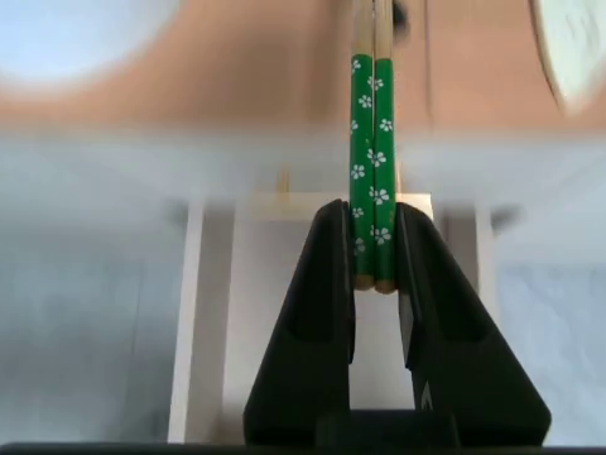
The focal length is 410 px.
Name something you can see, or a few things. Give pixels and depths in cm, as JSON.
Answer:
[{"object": "chopsticks", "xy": [371, 164], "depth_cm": 13.7}]

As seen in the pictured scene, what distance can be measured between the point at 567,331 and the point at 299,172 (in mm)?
882

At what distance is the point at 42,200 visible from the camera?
43.5cm

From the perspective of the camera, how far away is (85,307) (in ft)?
3.408

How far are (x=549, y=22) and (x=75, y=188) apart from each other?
1.326 feet

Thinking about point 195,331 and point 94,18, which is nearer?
point 94,18

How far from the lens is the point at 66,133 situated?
25.4 cm

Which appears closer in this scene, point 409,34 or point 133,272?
point 409,34

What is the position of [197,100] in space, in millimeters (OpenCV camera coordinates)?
(-61, -74, 246)

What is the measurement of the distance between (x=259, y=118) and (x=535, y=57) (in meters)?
0.175

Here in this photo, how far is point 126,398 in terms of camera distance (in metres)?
0.976

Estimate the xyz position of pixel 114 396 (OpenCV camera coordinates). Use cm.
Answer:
(-43.0, 38.7, 98.0)

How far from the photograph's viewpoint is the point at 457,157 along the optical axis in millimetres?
317

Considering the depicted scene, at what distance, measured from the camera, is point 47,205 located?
458 mm

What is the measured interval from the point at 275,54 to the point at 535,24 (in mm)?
164

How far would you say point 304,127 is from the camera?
24.3cm

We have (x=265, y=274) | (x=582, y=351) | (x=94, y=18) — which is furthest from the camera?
(x=582, y=351)

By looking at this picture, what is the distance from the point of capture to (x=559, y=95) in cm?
23.5
